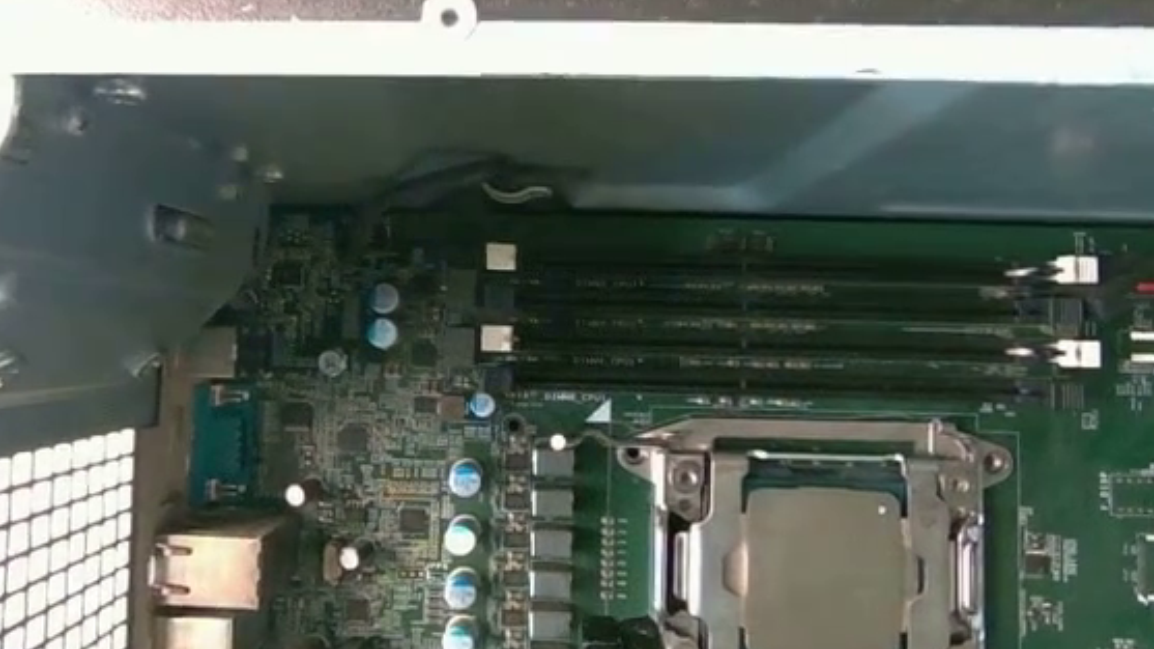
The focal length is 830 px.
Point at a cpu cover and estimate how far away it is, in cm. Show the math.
Position in the image: (819, 444)
Opposite edges: (647, 573), (984, 579)
Span in pixels = sqrt((984 - 647)**2 + (579 - 573)**2) = 337 px
True span ~ 8.5 cm
Depth = focal length * true span / span in pixels = 830 * 8.5 / 337 = 20.9 cm
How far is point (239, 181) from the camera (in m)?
0.166
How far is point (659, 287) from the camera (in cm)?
21.8
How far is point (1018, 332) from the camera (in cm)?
21.1
